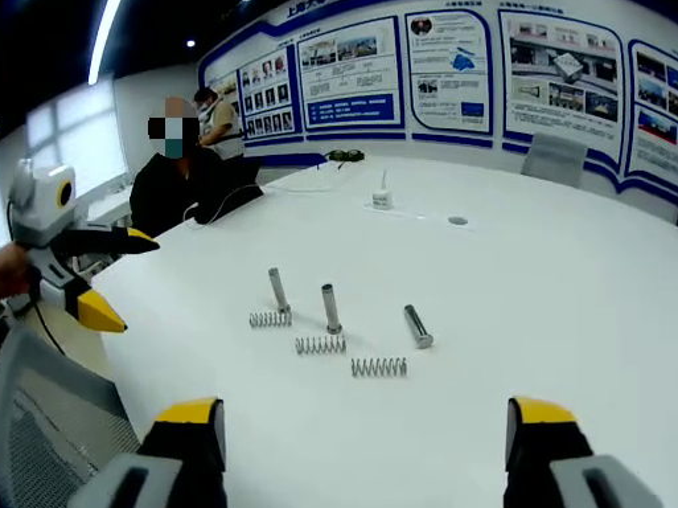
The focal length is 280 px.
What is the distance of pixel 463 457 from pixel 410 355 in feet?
0.381

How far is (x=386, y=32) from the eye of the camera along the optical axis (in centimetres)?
181.3

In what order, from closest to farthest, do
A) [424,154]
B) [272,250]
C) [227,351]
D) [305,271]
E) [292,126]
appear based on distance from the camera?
[227,351]
[305,271]
[272,250]
[424,154]
[292,126]

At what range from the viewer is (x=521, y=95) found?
1.455m

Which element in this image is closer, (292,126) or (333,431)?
(333,431)

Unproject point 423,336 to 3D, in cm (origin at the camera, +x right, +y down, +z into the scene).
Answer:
(8.2, 8.1, 25.5)

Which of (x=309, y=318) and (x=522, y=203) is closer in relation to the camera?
(x=309, y=318)

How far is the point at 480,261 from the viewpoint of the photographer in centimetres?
38.3

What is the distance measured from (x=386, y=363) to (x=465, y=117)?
218.6 centimetres

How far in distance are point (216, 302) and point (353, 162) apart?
0.923 meters

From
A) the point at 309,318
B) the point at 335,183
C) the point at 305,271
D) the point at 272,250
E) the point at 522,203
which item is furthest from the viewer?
the point at 335,183

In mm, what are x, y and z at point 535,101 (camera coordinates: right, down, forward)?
(1364, -1141, 1400)

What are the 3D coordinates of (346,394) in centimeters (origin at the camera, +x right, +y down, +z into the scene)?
(0.5, 12.4, 22.4)

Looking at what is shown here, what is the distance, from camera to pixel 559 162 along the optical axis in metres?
1.184

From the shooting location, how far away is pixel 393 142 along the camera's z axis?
2.352 m

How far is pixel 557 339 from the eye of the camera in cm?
22.7

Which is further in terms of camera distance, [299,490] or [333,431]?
[333,431]

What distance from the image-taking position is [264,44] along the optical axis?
2.594 metres

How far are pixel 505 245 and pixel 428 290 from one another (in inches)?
7.78

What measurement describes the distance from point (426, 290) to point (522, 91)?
2035 millimetres

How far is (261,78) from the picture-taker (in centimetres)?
289.4

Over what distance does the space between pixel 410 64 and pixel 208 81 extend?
3.459 meters

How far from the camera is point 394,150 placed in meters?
2.389
